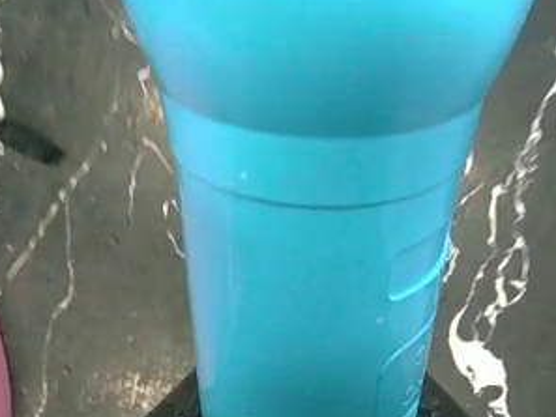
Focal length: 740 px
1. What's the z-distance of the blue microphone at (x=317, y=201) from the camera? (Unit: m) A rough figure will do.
The depth is 0.08 metres.
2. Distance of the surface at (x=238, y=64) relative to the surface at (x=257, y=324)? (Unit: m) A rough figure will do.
0.03 metres or so.
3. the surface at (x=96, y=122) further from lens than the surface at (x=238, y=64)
yes
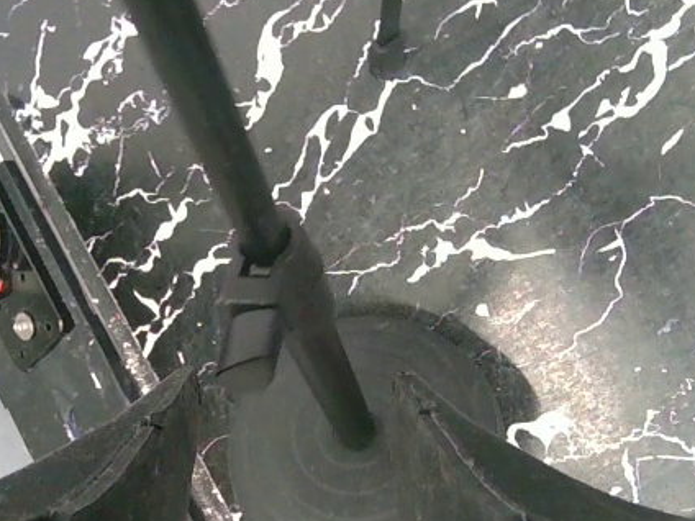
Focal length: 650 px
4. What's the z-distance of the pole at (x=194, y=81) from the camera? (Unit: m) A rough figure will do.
The depth is 0.11 metres.
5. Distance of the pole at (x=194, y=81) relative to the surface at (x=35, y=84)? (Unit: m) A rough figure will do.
0.35 metres or so.
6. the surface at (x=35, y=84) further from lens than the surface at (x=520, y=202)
yes
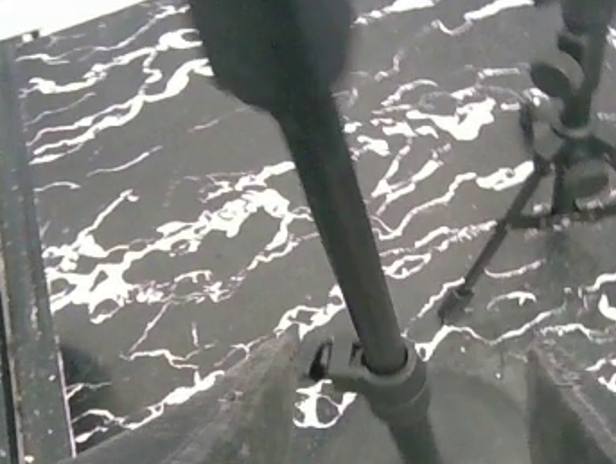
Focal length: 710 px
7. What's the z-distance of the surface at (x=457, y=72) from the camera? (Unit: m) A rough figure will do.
The depth is 0.49 metres.
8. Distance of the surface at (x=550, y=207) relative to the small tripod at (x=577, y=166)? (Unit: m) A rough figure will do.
0.09 metres or so.
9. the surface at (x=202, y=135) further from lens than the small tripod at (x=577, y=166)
yes
